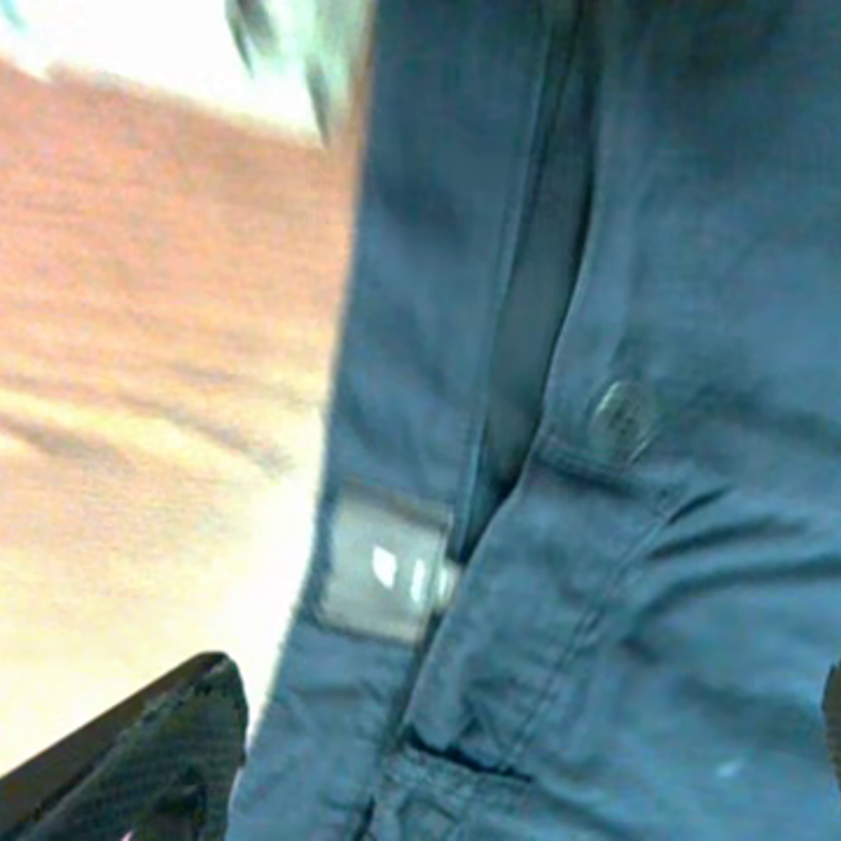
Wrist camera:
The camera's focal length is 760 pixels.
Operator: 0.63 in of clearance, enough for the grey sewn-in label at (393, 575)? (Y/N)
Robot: N
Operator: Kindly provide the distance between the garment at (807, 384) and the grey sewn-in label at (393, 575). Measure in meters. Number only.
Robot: 0.125
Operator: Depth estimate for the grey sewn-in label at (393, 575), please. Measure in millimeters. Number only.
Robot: 214
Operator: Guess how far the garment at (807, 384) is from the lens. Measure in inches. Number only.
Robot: 7.9
